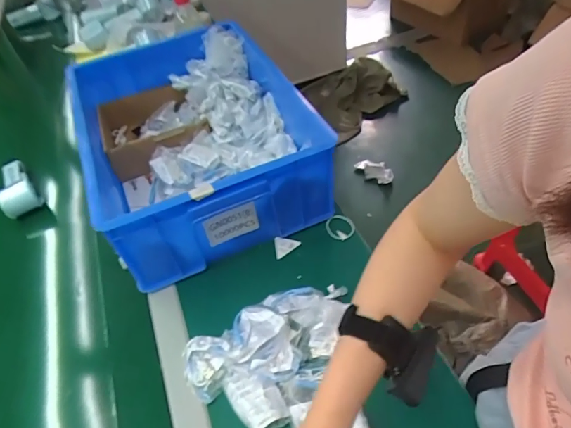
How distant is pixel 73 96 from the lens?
753 mm

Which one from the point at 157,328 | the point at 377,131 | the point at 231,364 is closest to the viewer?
the point at 231,364

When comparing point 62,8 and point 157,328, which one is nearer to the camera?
point 157,328

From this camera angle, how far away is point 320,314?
1.920 feet

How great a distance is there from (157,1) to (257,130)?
50.5 cm

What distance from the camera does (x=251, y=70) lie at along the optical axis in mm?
815

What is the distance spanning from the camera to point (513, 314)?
1.257m

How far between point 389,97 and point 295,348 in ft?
5.870

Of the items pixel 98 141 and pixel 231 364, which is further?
pixel 98 141

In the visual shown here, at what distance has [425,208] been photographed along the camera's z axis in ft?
1.215

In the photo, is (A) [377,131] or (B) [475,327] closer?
(B) [475,327]

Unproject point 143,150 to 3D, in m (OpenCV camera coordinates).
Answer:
(-0.249, -0.110, 0.763)

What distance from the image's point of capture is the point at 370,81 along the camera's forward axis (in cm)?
224.0

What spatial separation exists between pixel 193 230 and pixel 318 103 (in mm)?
1660

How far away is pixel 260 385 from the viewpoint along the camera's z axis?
52.9cm

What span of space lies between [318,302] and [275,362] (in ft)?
0.332

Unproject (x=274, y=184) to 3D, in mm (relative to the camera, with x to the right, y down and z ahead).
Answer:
(-15, -42, 611)

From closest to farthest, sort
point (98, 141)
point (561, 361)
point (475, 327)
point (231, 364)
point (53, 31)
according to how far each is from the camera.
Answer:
point (561, 361)
point (231, 364)
point (98, 141)
point (475, 327)
point (53, 31)

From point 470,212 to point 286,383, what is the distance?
0.305 meters

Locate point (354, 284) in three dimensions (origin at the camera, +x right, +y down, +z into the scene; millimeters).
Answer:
(113, 115, 714)

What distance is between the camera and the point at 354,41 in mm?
2669

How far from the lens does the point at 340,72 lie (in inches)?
92.49

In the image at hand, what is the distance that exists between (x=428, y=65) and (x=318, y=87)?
0.714 metres
